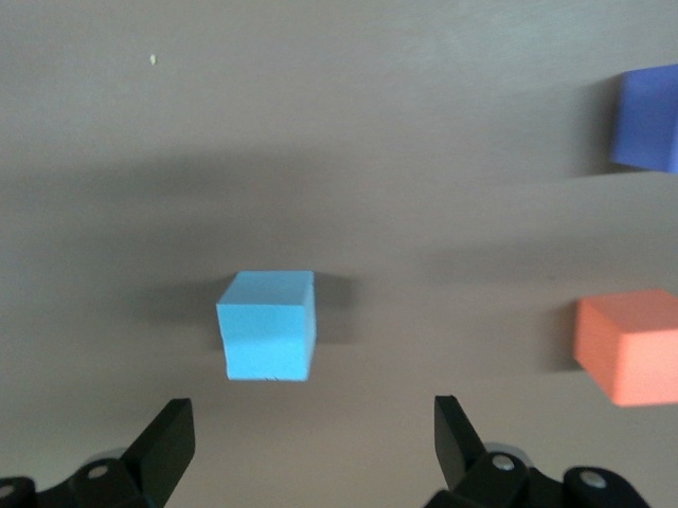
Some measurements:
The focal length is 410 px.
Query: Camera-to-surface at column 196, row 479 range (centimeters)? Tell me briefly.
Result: Maybe 40.4 cm.
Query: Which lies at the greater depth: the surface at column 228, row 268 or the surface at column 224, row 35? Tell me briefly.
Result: The surface at column 228, row 268 is more distant.
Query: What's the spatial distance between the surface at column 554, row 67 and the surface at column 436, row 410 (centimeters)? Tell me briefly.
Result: Best guess: 24.3 cm.
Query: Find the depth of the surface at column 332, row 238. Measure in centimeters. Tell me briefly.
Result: Around 31.5 cm.
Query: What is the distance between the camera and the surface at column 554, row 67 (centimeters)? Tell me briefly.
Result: About 26.8 cm from the camera.
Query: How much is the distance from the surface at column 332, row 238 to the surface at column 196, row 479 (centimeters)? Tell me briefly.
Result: Best guess: 28.8 cm.
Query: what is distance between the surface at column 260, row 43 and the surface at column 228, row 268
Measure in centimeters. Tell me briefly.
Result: ~16.5 cm
